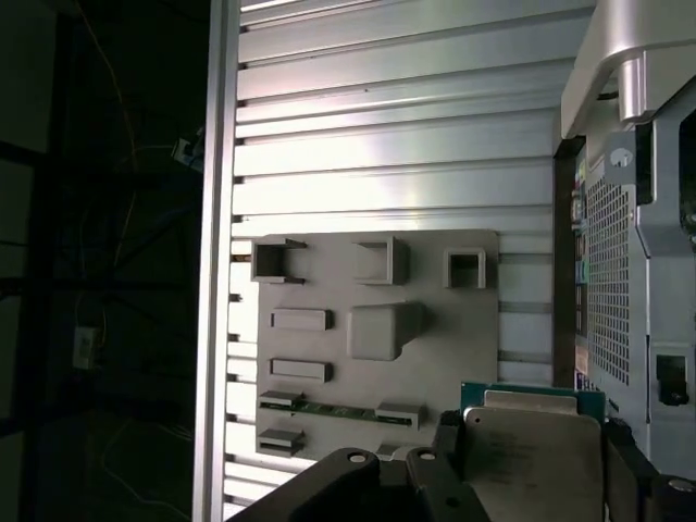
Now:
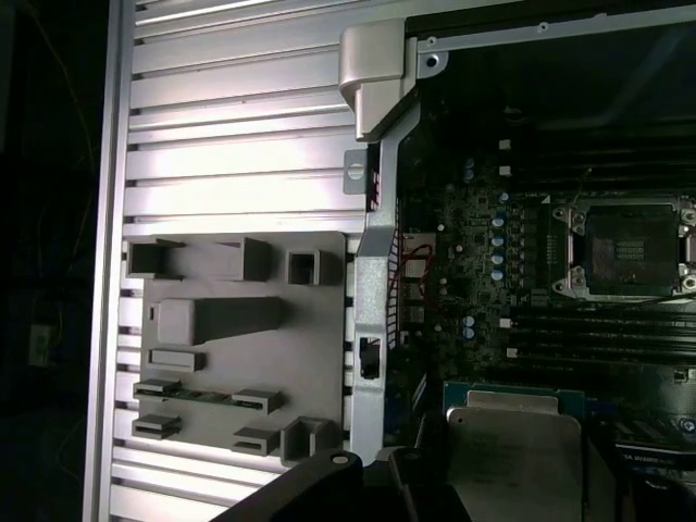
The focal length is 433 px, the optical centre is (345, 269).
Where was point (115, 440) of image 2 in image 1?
[226, 455]
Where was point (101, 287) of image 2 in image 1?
[208, 292]
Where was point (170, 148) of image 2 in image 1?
[282, 141]
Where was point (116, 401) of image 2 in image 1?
[227, 414]
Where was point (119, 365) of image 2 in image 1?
[228, 376]
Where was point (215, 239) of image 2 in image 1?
[342, 239]
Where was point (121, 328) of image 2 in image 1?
[230, 336]
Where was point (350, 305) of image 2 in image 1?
[506, 310]
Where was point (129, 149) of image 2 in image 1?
[236, 143]
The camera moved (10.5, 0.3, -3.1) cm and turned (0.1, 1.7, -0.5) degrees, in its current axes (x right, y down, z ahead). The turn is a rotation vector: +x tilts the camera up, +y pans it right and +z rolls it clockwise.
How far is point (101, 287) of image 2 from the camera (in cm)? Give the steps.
In image 1: (208, 292)
Lens distortion: small
With the camera's turn undone = (208, 292) rotated by (-0.1, -1.7, 0.5) degrees = (194, 292)
Disparity in x = 194 - 101 = 93 px
Pixels from centre = 194 - 345 = -151 px
Depth = (focal length × move right - pixels from centre × move ahead) / disparity = (433 × 10.5 - (-151) × (-3.1)) / 93 = (4546.5 - 468.1) / 93 = 4078.4 / 93 = 43.9 cm
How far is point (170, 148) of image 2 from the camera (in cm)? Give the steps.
In image 1: (282, 141)
Lens distortion: small
With the camera's turn undone = (282, 141) rotated by (-0.1, -1.7, 0.5) degrees = (270, 141)
Disparity in x = 270 - 170 = 100 px
Pixels from centre = 270 - 345 = -75 px
Depth = (focal length × move right - pixels from centre × move ahead) / disparity = (433 × 10.5 - (-75) × (-3.1)) / 100 = (4546.5 - 232.5) / 100 = 4314 / 100 = 43.1 cm
